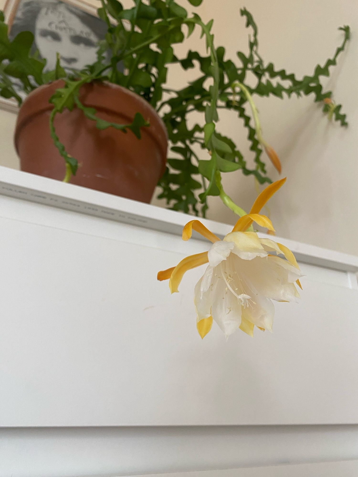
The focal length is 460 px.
| distance camera to the curved orange bud at pixel (273, 158) | 56.6 centimetres |
| the rim of terracotta pot at pixel (86, 98) camera depth | 51.0 centimetres |
| camera range to the terracotta pot at pixel (93, 144) | 49.9 centimetres |
| the white flower at pixel (238, 274) depth | 35.5 centimetres |
| which farther the point at (83, 149) or the point at (60, 290) | the point at (83, 149) |
| camera-to-point at (0, 362) distance | 35.7 centimetres |
| the point at (26, 374) range from camera | 36.1 centimetres |
